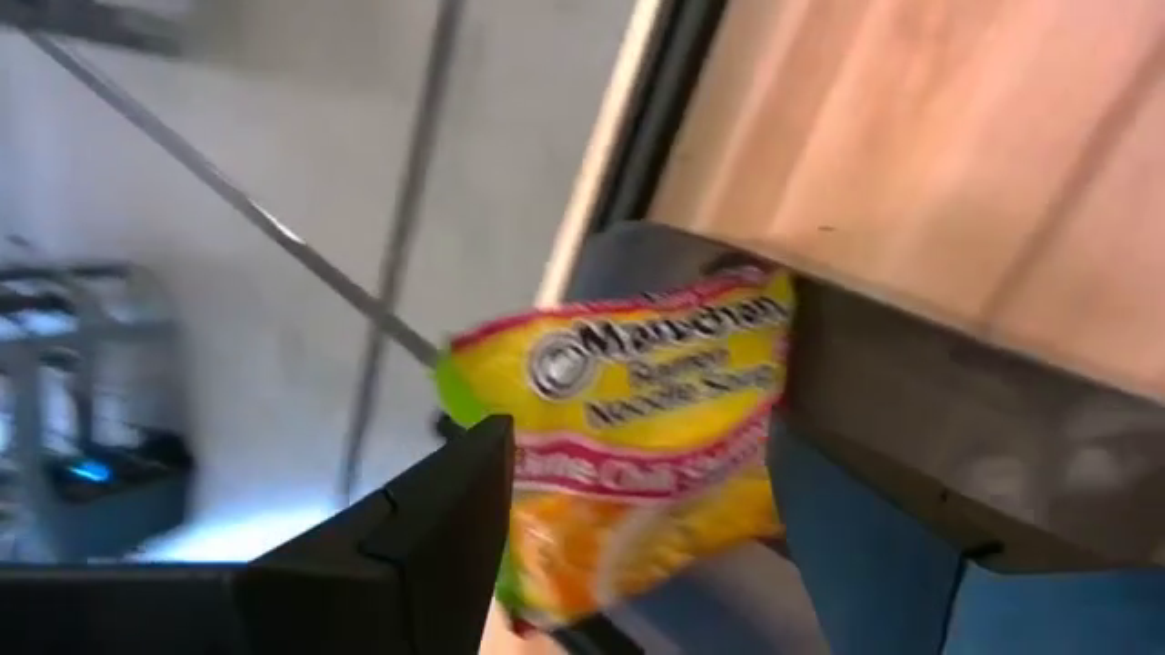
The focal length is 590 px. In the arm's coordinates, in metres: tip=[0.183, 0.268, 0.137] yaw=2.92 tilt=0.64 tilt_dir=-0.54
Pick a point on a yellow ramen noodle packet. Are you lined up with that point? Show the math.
Yellow ramen noodle packet: at (627, 410)
Spot straight below the gripper: (835, 331)
Gap right in the picture ~ -0.043 m
Gap up in the picture ~ -0.018 m
Picture right, in the arm's axes = (cos(yaw), sin(yaw)) = (cos(2.92), sin(2.92)) = (-0.976, 0.220)
Picture up, in the arm's axes = (-sin(yaw), cos(yaw)) = (-0.220, -0.976)
Move = gap right * picture right + gap up * picture up = -0.043 * (-0.976, 0.220) + (-0.018) * (-0.220, -0.976) = (0.046, 0.008) m
New position = tip + move = (0.183, 0.268) + (0.046, 0.008) = (0.229, 0.276) m
Length of the move = sqrt(0.046**2 + 0.008**2) = 0.047 m
Lined up (within 0.02 m)? 0.047 >= 0.02, so no
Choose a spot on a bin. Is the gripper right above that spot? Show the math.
Bin: at (947, 393)
Spot straight below the gripper: (835, 331)
Gap right in the picture ~ 0.039 m
Gap up in the picture ~ -0.019 m
Picture right, in the arm's axes = (cos(yaw), sin(yaw)) = (cos(2.92), sin(2.92)) = (-0.976, 0.220)
Picture up, in the arm's axes = (-sin(yaw), cos(yaw)) = (-0.220, -0.976)
Move = gap right * picture right + gap up * picture up = 0.039 * (-0.976, 0.220) + (-0.019) * (-0.220, -0.976) = (-0.034, 0.027) m
New position = tip + move = (0.183, 0.268) + (-0.034, 0.027) = (0.149, 0.295) m
Length of the move = sqrt((-0.034)**2 + 0.027**2) = 0.043 m
Lined up (within 0.02 m)? 0.043 >= 0.02, so no
